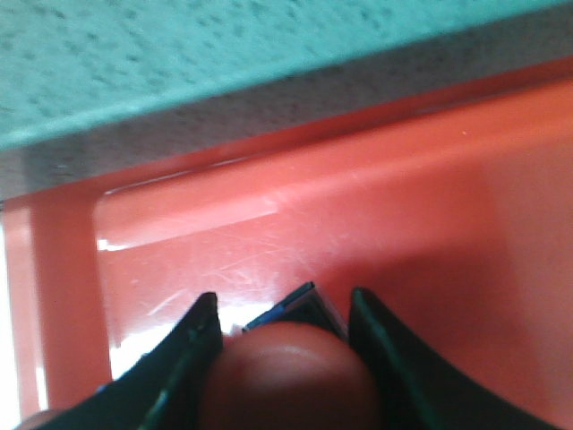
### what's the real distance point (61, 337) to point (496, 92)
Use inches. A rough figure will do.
8 in

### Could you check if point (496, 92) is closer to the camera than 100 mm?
no

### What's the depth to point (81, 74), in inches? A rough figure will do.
4 in

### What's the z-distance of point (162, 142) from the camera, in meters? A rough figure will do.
0.13 m

